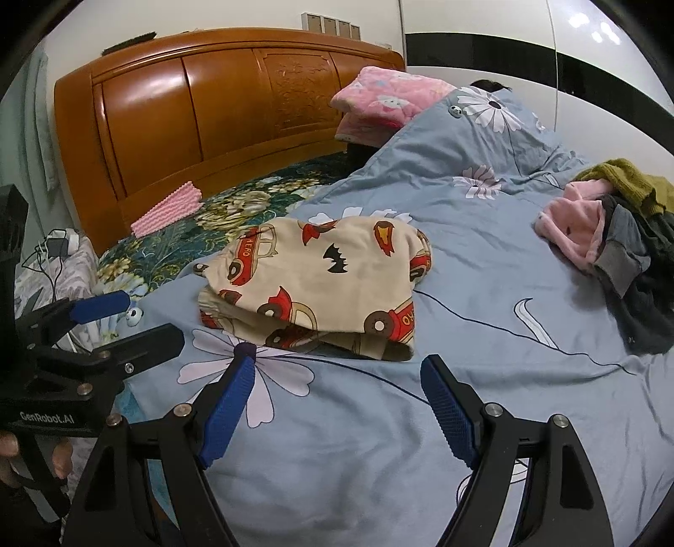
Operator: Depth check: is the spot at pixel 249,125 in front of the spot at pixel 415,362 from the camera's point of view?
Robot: no
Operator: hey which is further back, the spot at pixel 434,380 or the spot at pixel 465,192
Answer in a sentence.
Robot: Checking the spot at pixel 434,380 against the spot at pixel 465,192, the farther from the camera turns out to be the spot at pixel 465,192.
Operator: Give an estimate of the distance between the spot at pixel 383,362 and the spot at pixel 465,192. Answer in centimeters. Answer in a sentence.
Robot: The vector from the spot at pixel 383,362 to the spot at pixel 465,192 has a length of 42.1cm.
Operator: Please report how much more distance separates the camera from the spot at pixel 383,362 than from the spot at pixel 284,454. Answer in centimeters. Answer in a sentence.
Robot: Relative to the spot at pixel 284,454, the spot at pixel 383,362 is further back by 5.3cm.
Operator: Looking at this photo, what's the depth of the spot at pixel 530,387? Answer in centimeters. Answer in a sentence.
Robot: From the look of it, the spot at pixel 530,387 is 18.0cm from the camera.
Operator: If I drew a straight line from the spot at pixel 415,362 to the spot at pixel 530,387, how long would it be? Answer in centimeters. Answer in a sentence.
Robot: The 3D distance between the spot at pixel 415,362 and the spot at pixel 530,387 comes to 12.2cm.
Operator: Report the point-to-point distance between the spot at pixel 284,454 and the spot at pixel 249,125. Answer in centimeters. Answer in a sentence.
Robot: The vector from the spot at pixel 284,454 to the spot at pixel 249,125 has a length of 89.5cm.
